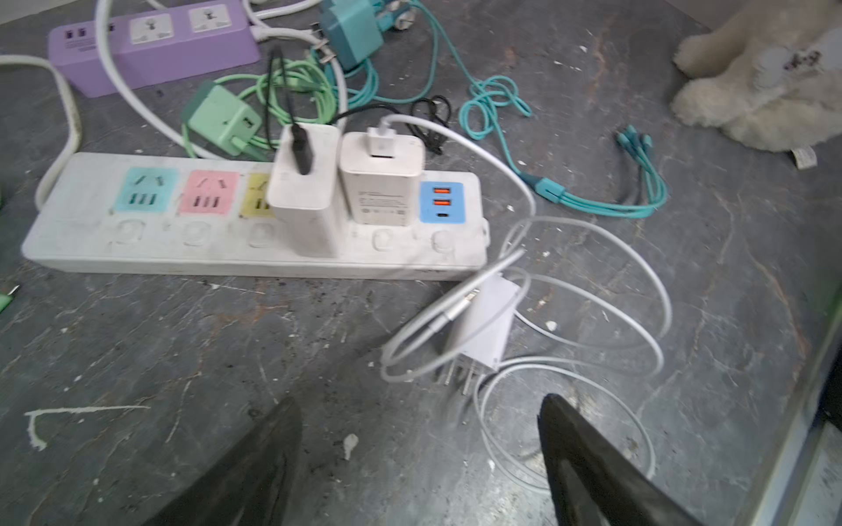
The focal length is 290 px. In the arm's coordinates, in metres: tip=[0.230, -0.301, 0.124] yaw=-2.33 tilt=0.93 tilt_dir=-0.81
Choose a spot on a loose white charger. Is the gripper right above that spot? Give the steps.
Loose white charger: pixel (483, 319)
Spot straight below the gripper: (407, 413)
Offset right in the image ≈ 0.043 m
Offset up in the image ≈ 0.046 m
Image right, in the arm's axes = (cos(yaw), sin(yaw)) = (cos(-2.33), sin(-2.33)) = (-0.688, -0.725)
Image up, in the arm's axes = (-sin(yaw), cos(yaw)) = (0.725, -0.688)
Move = offset right × image right + offset up × image up = 0.043 × (-0.688, -0.725) + 0.046 × (0.725, -0.688) = (0.004, -0.063) m
New position = tip + move = (0.230, -0.301) + (0.004, -0.063) = (0.234, -0.364) m
Distance to move = √(0.004² + (-0.063)²) = 0.063 m
Lined up (within 0.02 m)? 0.063 ≥ 0.02, so no
